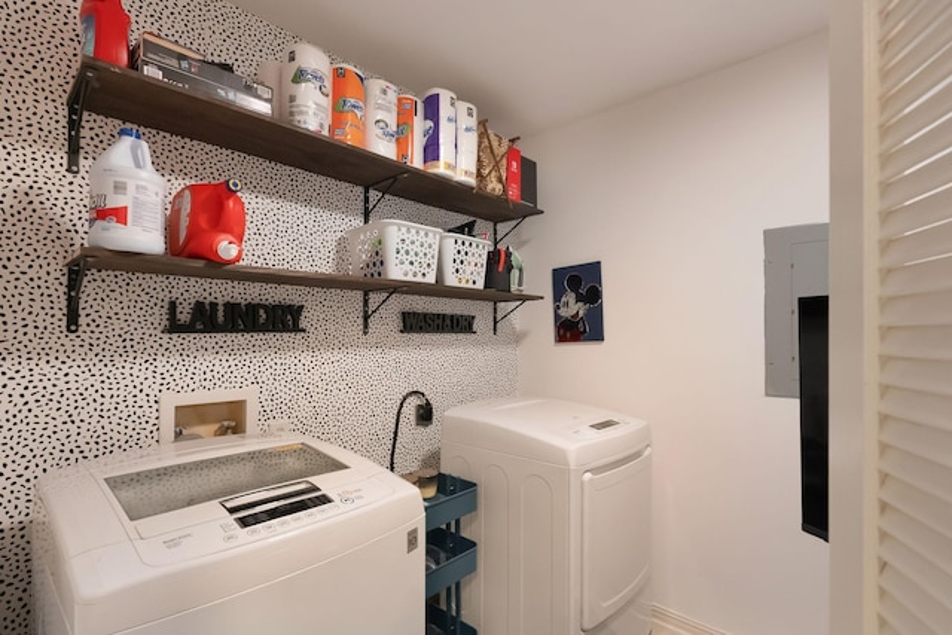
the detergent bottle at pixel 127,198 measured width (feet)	0.5
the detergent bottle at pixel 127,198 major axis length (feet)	0.9
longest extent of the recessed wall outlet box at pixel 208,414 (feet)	1.0
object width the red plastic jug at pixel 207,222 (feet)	0.7
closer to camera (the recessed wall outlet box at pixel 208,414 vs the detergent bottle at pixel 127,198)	detergent bottle
